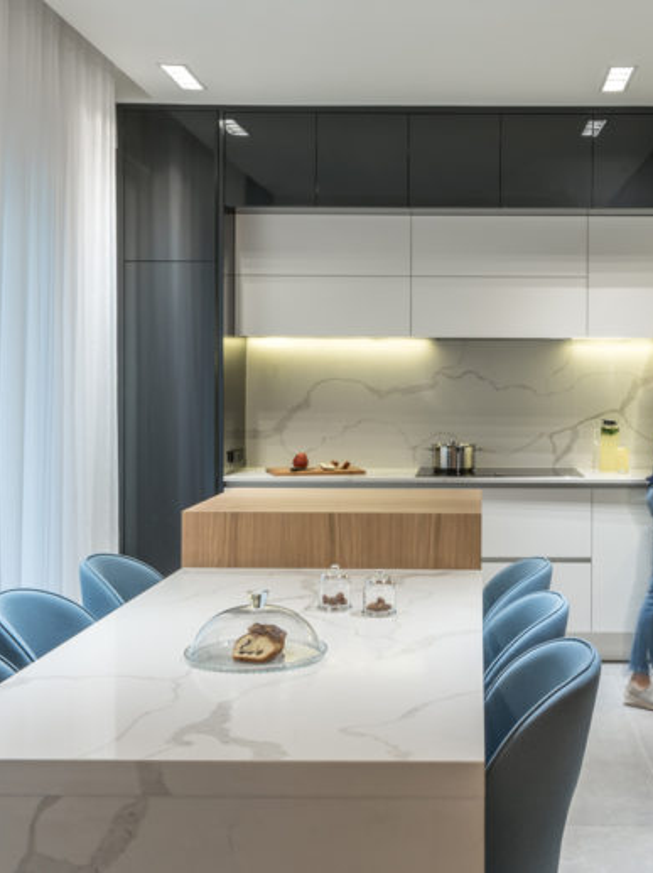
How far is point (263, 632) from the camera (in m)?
1.73
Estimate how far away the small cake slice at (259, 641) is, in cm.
169.3
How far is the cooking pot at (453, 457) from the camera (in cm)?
495.7
